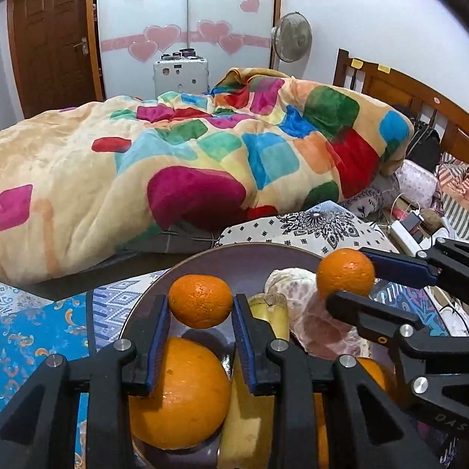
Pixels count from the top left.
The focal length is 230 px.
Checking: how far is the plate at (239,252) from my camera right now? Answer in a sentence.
In this image, the depth of the plate at (239,252) is roughly 0.188 m.
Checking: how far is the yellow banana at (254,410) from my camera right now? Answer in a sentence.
In this image, the depth of the yellow banana at (254,410) is roughly 0.089 m.
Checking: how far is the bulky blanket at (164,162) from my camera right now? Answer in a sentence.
In this image, the depth of the bulky blanket at (164,162) is roughly 0.322 m.
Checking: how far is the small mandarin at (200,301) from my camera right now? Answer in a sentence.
In this image, the depth of the small mandarin at (200,301) is roughly 0.106 m.
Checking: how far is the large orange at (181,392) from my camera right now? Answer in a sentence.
In this image, the depth of the large orange at (181,392) is roughly 0.087 m.
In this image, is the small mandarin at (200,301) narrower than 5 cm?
yes
